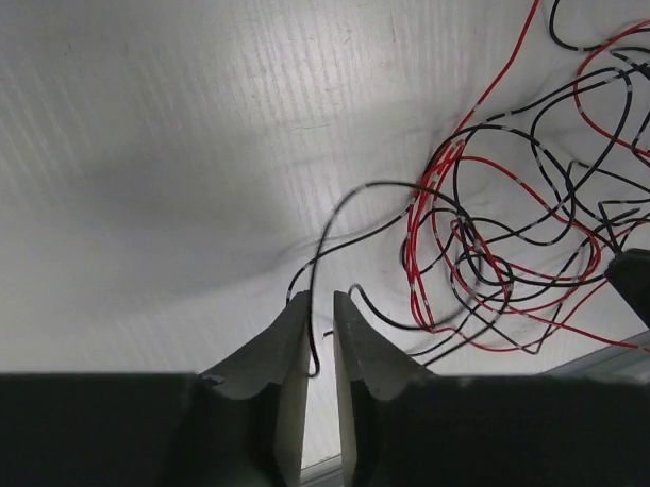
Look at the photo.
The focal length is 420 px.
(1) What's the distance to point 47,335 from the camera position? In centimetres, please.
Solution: Its depth is about 15.3 centimetres.
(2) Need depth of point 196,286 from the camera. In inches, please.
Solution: The depth is 6.4 inches.
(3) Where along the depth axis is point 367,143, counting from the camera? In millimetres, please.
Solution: That's 161 millimetres.
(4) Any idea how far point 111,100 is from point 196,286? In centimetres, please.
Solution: Estimated: 7.1 centimetres.
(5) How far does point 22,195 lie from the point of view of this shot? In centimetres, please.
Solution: The depth is 13.4 centimetres.
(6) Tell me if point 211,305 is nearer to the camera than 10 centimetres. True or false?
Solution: False
